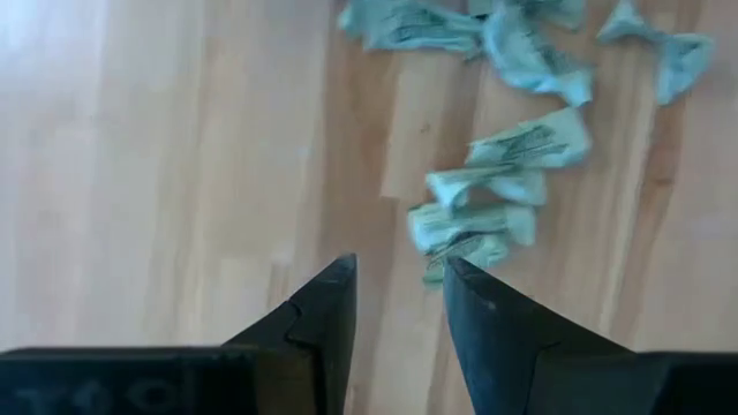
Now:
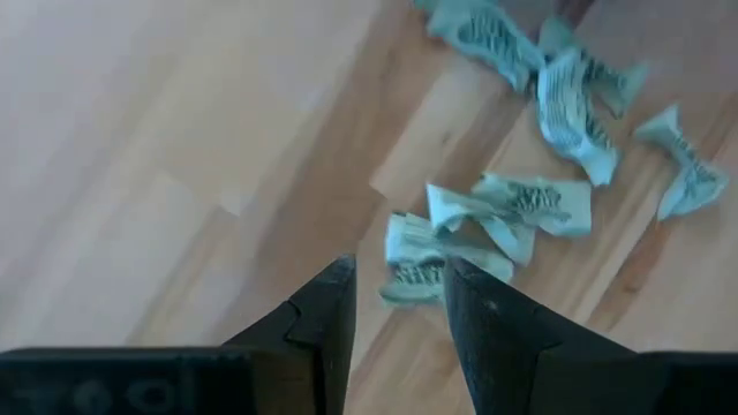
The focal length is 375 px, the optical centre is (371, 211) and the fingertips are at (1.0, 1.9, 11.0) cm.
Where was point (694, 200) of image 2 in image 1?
[688, 72]
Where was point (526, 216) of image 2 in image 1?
[526, 162]
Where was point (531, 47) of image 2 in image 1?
[463, 17]
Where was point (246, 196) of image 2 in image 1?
[291, 244]
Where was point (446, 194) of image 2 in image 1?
[446, 176]
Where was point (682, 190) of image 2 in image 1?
[669, 70]
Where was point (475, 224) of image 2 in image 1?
[482, 189]
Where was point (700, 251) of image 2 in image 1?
[720, 115]
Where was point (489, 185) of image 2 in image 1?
[479, 151]
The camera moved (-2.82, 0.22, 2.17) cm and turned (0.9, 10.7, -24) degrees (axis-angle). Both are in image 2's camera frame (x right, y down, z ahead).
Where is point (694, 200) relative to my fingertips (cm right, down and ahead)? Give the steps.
In image 1: (688, 72)
Lens distortion: small
Without the rotation = (688, 72) rotated by (-0.9, -10.7, 24) degrees = (607, 205)
Shift in x = 607 - 694 = -87 px
Pixels from centre = 607 - 371 = 236 px
Depth = (focal length × move right - pixels from centre × move ahead) / shift = (375 × (-2.82) - 236 × 2.17) / (-87) = (-1057.5 - 512.12) / (-87) = -1569.62 / (-87) = 18.0 cm
Right of the camera ≈ 15.7 cm
Down from the camera ≈ -0.5 cm
Offset = (right, down, depth) - fingertips = (15.7, -0.5, 18.0) - (1.0, 1.9, 11.0) = (14.7, -2.4, 7.0) cm
Between the fingers? no
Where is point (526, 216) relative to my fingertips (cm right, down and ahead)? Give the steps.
In image 1: (526, 162)
Lens distortion: small
Without the rotation = (526, 162) rotated by (-0.9, -10.7, 24) degrees = (456, 220)
Shift in x = 456 - 526 = -70 px
Pixels from centre = 456 - 371 = 85 px
Depth = (focal length × move right - pixels from centre × move ahead) / shift = (375 × (-2.82) - 85 × 2.17) / (-70) = (-1057.5 - 184.45) / (-70) = -1241.95 / (-70) = 17.7 cm
Right of the camera = (x - centre x) × depth / focal length = (526 - 371) × 17.7 / 375 = 7.3 cm
Down from the camera = (y - centre y) × depth / focal length = (216 - 211) × 17.7 / 375 = 0.2 cm
Offset = (right, down, depth) - fingertips = (7.3, 0.2, 17.7) - (1.0, 1.9, 11.0) = (6.3, -1.7, 6.7) cm
Between the fingers? no
